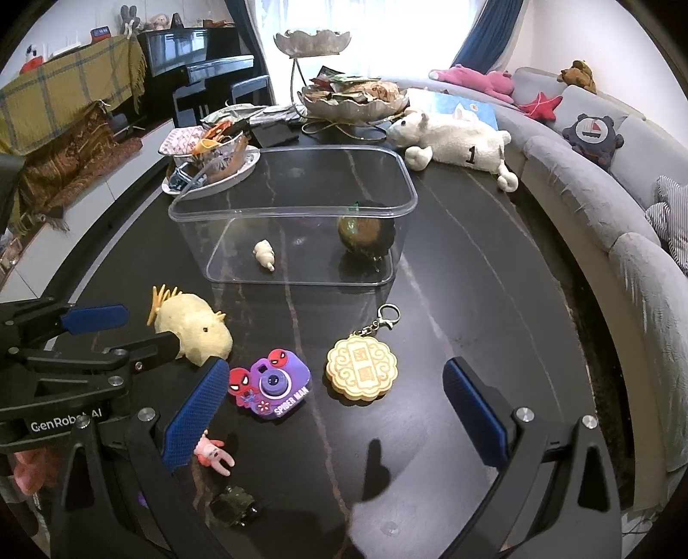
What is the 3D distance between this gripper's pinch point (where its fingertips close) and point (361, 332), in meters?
0.107

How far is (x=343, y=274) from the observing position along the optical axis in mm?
264

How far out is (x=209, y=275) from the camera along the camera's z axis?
27.8cm

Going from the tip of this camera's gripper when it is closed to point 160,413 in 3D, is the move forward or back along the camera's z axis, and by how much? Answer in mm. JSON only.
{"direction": "back", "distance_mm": 66}

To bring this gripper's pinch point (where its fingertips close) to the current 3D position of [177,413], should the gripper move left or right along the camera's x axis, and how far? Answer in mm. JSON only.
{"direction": "left", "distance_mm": 52}

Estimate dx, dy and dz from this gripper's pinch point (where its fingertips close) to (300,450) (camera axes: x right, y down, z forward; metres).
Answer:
(-0.028, 0.092, 0.039)

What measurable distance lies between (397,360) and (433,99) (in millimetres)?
668

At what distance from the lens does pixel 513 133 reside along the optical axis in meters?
0.978

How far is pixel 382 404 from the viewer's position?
19.3 cm

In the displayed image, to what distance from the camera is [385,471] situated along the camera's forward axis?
0.511ft

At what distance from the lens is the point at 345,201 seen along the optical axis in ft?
1.161

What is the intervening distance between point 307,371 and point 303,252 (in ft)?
0.345

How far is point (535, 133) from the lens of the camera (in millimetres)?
864

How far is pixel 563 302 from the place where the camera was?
0.249 metres

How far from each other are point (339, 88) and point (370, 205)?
1.562 feet

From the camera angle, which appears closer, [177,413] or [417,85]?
[177,413]

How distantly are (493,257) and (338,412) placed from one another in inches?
10.63

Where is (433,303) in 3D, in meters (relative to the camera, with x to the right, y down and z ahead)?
(0.099, 0.024, 0.258)

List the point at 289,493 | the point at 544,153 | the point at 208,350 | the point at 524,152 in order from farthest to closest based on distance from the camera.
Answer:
1. the point at 524,152
2. the point at 544,153
3. the point at 208,350
4. the point at 289,493

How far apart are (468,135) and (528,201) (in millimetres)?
933

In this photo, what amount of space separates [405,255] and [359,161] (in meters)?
0.131

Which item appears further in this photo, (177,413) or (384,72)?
(384,72)

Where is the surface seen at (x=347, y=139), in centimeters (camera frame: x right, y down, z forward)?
(2.7, -34.0, 57.4)

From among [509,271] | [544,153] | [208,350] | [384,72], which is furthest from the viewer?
[384,72]

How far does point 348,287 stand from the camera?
0.273 meters

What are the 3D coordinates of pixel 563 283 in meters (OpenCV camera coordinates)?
(0.919, 0.014, 0.776)
